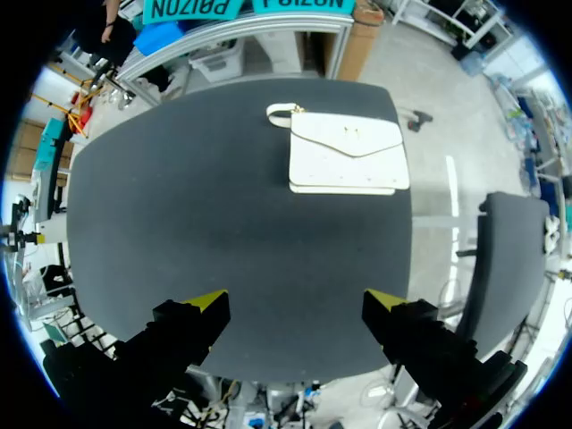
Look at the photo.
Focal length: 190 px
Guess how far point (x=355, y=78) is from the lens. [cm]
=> The camera is 76.8 cm from point (x=355, y=78).
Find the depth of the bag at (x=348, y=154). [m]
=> Maybe 0.264 m.
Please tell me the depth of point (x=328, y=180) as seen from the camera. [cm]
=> Roughly 26.5 cm.
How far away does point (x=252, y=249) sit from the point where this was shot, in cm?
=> Around 33.1 cm.
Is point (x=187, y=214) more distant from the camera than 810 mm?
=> no
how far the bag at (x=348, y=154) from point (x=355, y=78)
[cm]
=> Estimated: 87.6 cm.
